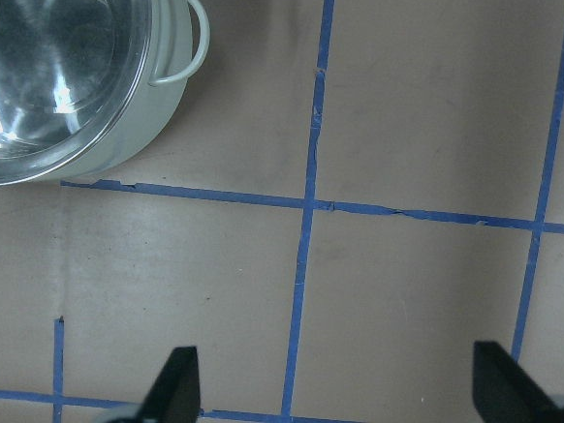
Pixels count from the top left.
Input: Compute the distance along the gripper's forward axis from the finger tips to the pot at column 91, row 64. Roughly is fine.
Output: 25 cm in the pointing direction.
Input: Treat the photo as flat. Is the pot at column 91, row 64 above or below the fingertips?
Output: The pot at column 91, row 64 appears above the fingertips in the photo.
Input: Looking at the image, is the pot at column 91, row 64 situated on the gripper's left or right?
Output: For the pot at column 91, row 64, it's left.
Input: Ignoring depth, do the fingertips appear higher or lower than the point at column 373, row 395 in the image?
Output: The fingertips are higher in the image.
